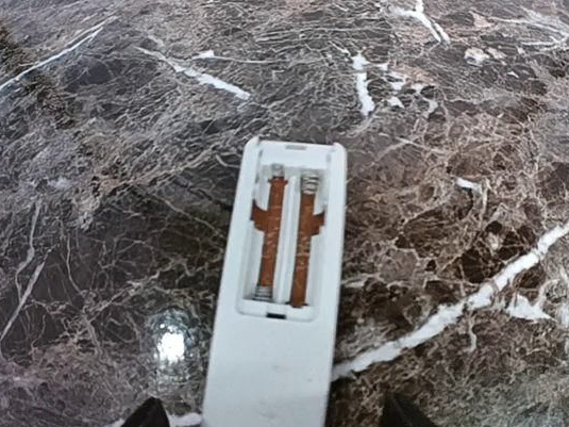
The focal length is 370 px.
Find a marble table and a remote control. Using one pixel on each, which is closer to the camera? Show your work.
Marble table: at (468, 125), depth ~ 14.3 cm
Remote control: at (271, 371), depth ~ 9.7 cm
Compare the depths: 9.7 < 14.3
Closer: remote control
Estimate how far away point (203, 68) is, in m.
0.173
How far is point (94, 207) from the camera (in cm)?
15.0
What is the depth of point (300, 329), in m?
0.102
